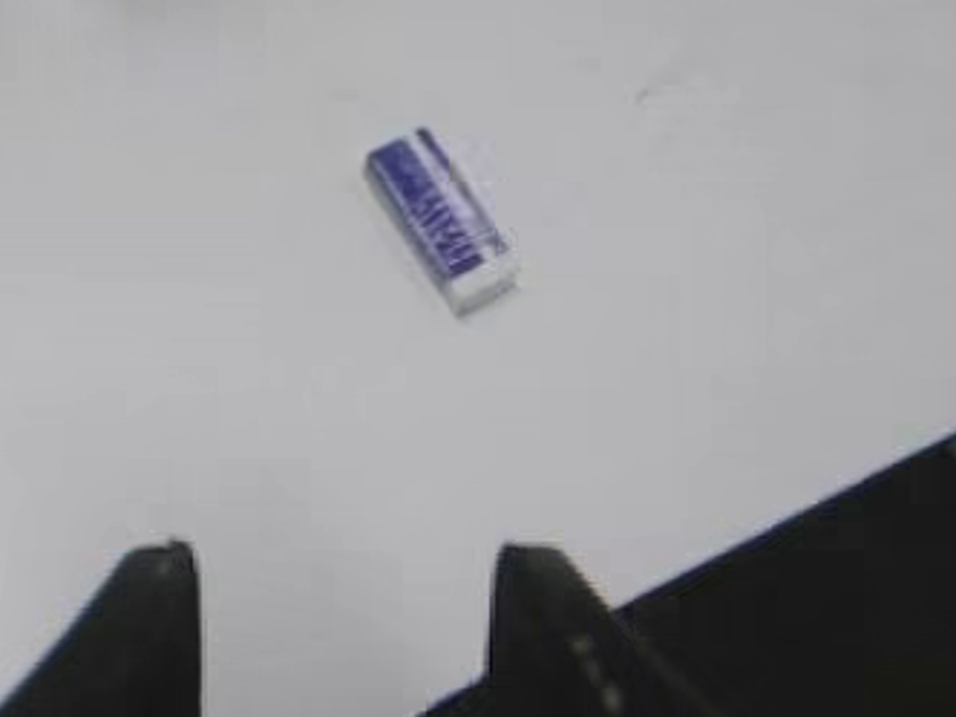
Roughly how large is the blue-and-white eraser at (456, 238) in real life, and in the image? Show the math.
Actual size: about 5.0 cm
Endpoints: (394, 141), (493, 296)
Size in pixels = sqrt((493 - 394)^2 + (296 - 141)^2) = 184 px
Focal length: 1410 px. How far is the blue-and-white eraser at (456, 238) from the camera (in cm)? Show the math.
Depth = focal length * actual size / size in pixels = 1410 * 5.0 / 184 = 38.3 cm
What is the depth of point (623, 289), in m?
0.382
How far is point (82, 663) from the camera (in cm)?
9.5
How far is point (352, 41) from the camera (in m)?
0.409
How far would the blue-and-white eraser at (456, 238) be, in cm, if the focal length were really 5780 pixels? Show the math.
Depth = focal length * actual size / size in pixels = 5780 * 5.0 / 184 = 157.1 cm
